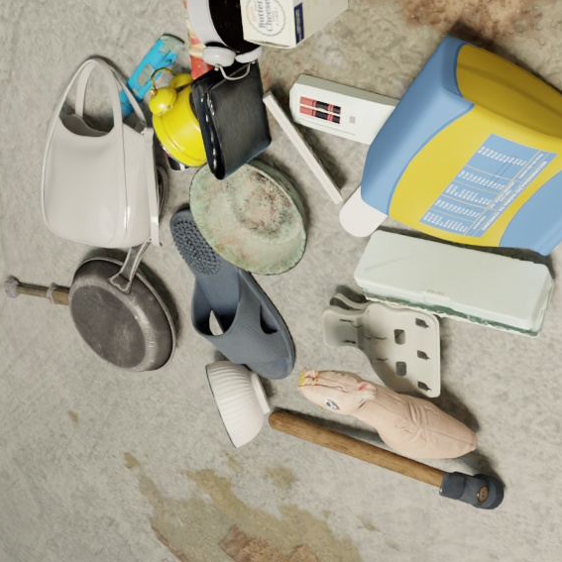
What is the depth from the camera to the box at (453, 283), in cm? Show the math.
Edge pixels: (357, 262), (548, 303)
Actual size parallel to the image plane ≈ 20.2 cm
Size in pixels = √((548 − 357)² + (303 − 262)²) = 195 px
Focal length ≈ 910 px
Distance = focal length × actual size / size in pixels = 910 × 20.2 / 195 = 94.3 cm
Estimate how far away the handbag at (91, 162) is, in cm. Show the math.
Edge pixels: (100, 57), (100, 247)
Actual size parallel to the image plane ≈ 23.0 cm
Size in pixels = 247 − 57 = 190 px
Distance = focal length × actual size / size in pixels = 910 × 23.0 / 190 = 110.2 cm
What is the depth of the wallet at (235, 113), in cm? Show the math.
Edge pixels: (209, 71), (236, 170)
Actual size parallel to the image plane ≈ 11.0 cm
Size in pixels = √((236 − 209)² + (170 − 71)²) = 103 px
Distance = focal length × actual size / size in pixels = 910 × 11.0 / 103 = 97.2 cm
